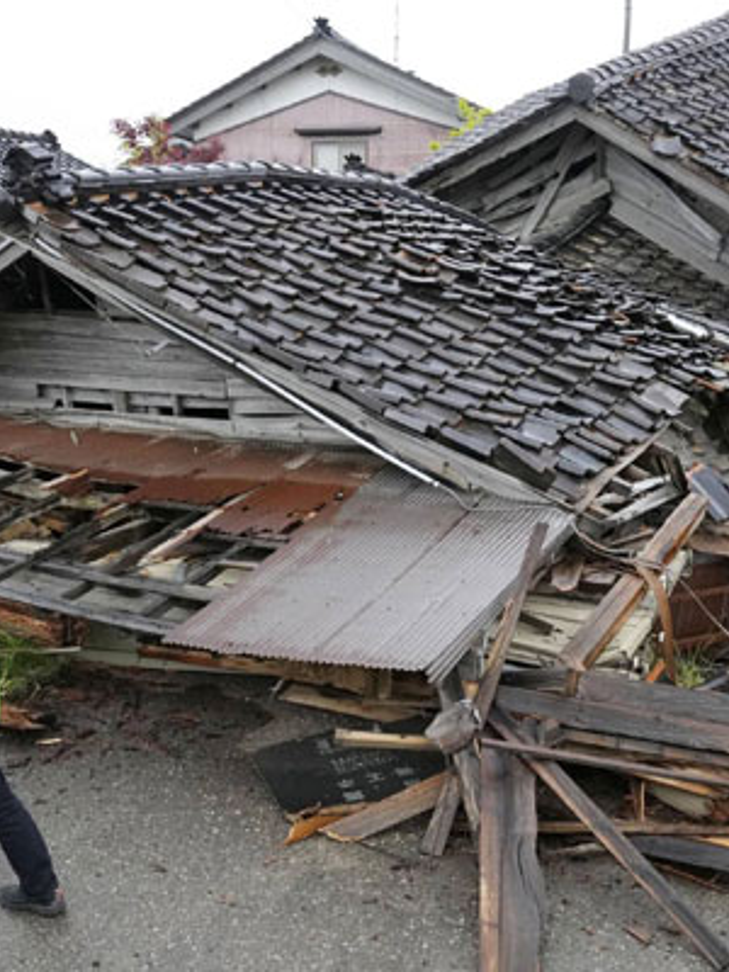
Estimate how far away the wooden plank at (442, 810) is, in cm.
452.3
